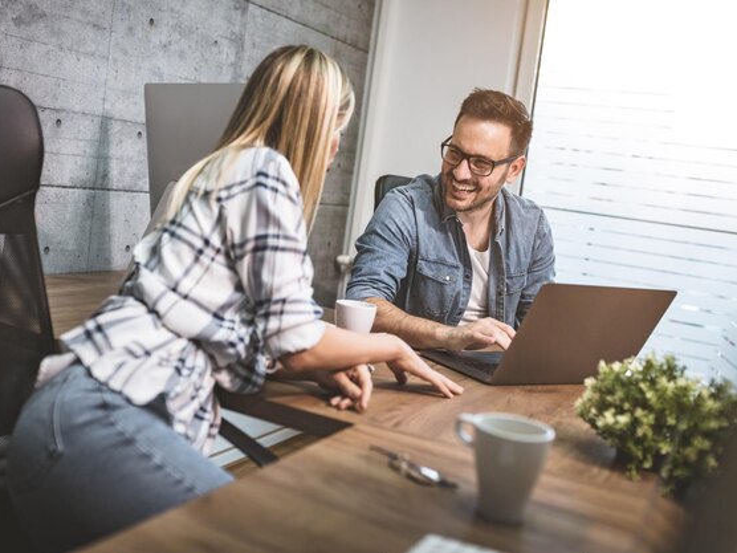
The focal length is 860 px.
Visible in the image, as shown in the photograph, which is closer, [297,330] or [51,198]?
[297,330]

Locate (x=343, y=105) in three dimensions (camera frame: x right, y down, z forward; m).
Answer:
(-0.04, -0.30, 1.50)

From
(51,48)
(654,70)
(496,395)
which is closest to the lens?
(496,395)

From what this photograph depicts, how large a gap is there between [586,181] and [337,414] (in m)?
3.26

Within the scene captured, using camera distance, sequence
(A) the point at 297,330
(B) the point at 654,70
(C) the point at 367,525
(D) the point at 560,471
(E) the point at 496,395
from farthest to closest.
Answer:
(B) the point at 654,70, (E) the point at 496,395, (A) the point at 297,330, (D) the point at 560,471, (C) the point at 367,525

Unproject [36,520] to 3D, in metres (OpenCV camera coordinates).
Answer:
(-0.43, 0.32, 1.11)

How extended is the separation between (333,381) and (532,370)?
46 centimetres

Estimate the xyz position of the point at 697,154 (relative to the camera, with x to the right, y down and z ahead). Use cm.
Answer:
(151, -56, 398)

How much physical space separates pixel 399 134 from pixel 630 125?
3.77 ft

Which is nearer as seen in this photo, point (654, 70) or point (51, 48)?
point (51, 48)

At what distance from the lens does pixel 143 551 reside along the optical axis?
0.68 meters

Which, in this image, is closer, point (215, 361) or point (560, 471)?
point (560, 471)

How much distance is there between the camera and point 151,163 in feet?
8.92

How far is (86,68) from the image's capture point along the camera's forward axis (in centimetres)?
271

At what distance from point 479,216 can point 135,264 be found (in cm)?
136

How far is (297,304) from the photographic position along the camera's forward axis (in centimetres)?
128

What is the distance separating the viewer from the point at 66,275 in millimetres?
2736

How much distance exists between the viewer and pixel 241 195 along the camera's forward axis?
51.0 inches

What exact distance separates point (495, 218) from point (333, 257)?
204cm

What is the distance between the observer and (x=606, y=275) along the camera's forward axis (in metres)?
4.20

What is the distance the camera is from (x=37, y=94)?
2560 mm

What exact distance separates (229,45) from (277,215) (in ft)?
7.51

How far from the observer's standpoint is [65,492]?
1.09m
